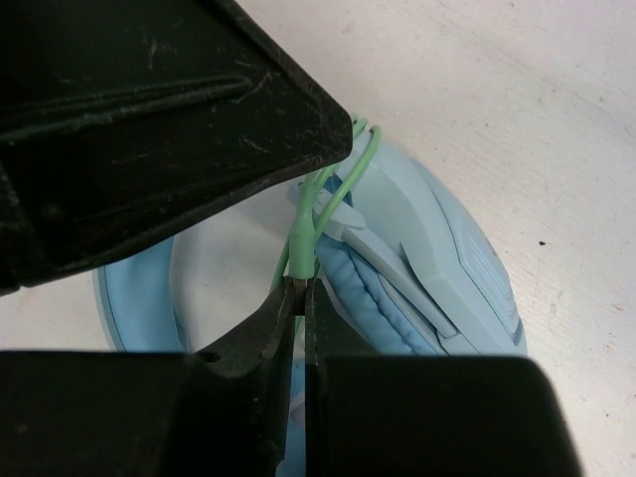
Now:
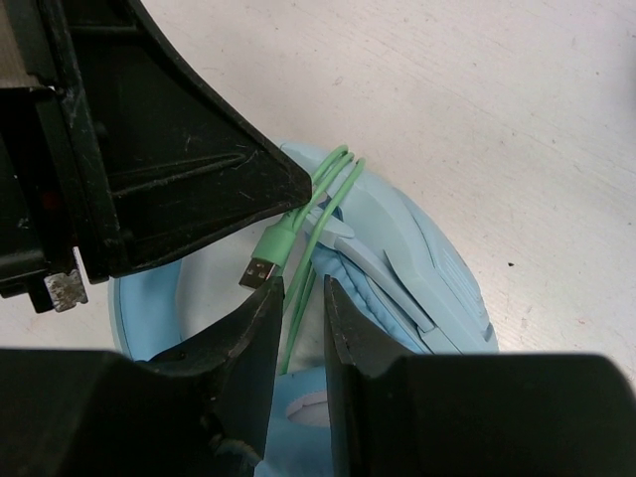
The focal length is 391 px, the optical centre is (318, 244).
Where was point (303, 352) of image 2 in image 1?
hidden
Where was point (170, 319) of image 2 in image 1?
[166, 304]
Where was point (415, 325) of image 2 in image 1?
[435, 330]
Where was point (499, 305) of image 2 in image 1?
[526, 289]
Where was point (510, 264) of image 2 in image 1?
[541, 243]
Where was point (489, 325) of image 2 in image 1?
[519, 325]
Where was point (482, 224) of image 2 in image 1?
[511, 197]
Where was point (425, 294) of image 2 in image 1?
[449, 295]
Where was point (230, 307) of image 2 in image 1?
[231, 288]
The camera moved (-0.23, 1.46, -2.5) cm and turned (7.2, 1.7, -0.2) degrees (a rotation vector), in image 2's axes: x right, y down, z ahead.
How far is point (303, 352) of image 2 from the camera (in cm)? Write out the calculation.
Same point in image 1: hidden, so can't triangulate
Depth by eye ≈ 24.6 cm
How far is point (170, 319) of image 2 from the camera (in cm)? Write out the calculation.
Same point in image 1: (166, 304)
Lens distortion: small
With the camera's turn undone = (166, 304) rotated by (-7.2, -1.7, 0.2) degrees = (148, 356)
Disparity in y = 356 - 319 = 37 px
Pixels from centre = 356 - 244 = 112 px
Depth = (focal length · move down - pixels from centre · move ahead) / disparity = (391 · 1.46 - 112 · (-2.5)) / 37 = (570.86 - (-280)) / 37 = 850.86 / 37 = 23.0 cm
